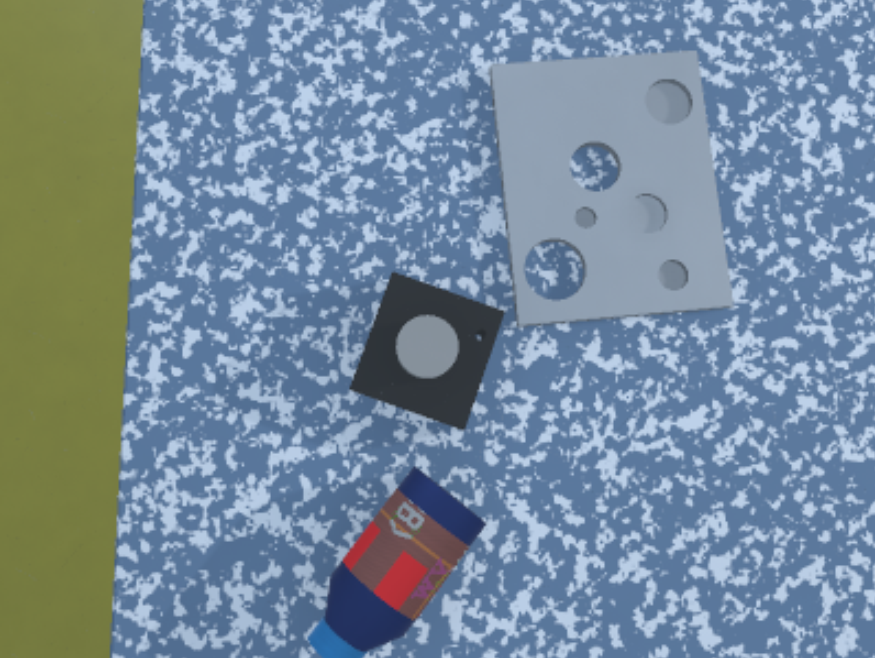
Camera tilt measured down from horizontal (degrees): 83
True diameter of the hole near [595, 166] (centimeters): 3.1
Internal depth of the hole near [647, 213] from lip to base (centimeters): 0.5
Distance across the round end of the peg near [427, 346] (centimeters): 3.4
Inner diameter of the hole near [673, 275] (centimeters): 1.8
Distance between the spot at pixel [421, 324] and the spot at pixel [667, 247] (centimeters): 16.1
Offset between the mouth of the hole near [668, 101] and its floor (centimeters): 0.6
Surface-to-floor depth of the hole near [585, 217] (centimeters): 0.6
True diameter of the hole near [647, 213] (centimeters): 2.4
